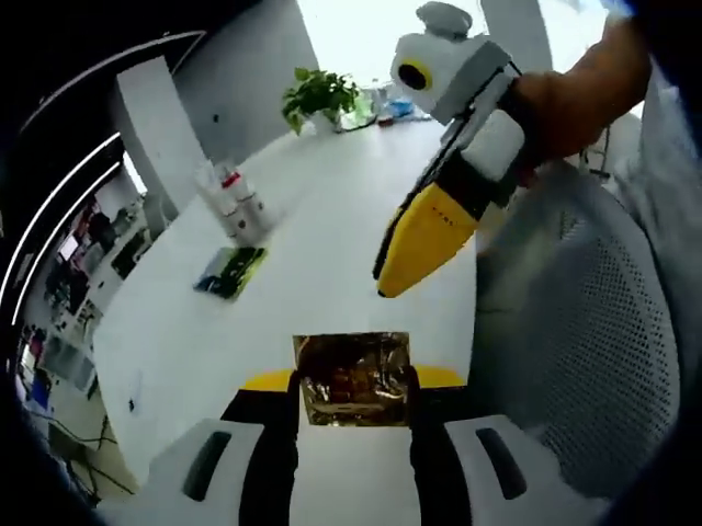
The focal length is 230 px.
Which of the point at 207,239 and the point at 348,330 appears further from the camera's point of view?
the point at 207,239

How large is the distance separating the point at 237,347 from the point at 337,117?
1028 millimetres

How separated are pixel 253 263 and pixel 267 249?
0.038 meters

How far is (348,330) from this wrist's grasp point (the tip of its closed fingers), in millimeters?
119

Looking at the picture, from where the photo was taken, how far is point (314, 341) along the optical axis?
0.394ft

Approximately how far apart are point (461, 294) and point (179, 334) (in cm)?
43.6

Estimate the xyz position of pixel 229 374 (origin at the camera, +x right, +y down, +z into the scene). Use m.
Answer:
(-0.155, 0.137, 0.234)

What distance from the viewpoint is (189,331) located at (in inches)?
11.98

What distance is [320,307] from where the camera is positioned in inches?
10.79

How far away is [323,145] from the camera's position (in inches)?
32.48

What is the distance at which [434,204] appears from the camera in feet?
0.261

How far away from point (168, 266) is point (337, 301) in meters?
0.565

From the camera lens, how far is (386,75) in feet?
5.662

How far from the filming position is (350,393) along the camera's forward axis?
10.5cm

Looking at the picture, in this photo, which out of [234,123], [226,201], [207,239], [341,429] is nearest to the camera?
[341,429]

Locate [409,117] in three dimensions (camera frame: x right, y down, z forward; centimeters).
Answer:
(22.3, -59.4, 80.1)

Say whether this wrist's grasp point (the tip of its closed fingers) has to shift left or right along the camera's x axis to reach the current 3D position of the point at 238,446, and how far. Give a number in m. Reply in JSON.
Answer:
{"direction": "left", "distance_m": 0.031}

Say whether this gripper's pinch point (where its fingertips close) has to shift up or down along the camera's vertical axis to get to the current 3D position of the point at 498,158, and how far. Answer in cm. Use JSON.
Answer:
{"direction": "up", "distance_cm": 9.1}

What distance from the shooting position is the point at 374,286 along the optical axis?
27.5 centimetres

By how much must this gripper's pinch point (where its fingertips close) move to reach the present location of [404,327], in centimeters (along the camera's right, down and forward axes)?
(5.2, 1.4, 10.2)

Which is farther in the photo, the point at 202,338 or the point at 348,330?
the point at 202,338

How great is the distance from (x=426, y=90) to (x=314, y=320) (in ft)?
0.822

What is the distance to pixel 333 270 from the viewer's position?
1.024 feet

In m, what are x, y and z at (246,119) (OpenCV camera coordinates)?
(-1.434, -1.887, 2.401)

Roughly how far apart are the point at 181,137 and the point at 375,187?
288.5cm

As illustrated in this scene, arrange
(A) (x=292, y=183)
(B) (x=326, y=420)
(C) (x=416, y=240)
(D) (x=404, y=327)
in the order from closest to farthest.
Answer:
(C) (x=416, y=240) → (B) (x=326, y=420) → (D) (x=404, y=327) → (A) (x=292, y=183)

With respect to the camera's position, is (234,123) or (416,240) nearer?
(416,240)
